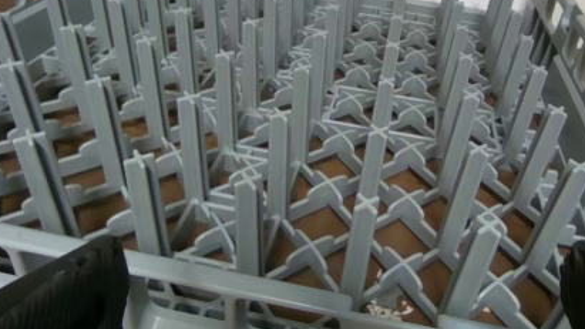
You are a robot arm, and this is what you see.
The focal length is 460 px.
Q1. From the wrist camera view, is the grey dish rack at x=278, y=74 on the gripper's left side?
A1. yes

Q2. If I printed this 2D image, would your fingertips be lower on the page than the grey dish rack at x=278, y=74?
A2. yes

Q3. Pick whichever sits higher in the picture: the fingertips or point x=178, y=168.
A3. point x=178, y=168

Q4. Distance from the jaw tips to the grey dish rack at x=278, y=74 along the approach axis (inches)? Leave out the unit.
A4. 13.1

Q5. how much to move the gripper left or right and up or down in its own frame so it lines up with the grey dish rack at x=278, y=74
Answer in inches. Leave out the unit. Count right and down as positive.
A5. -2.5, 4.0

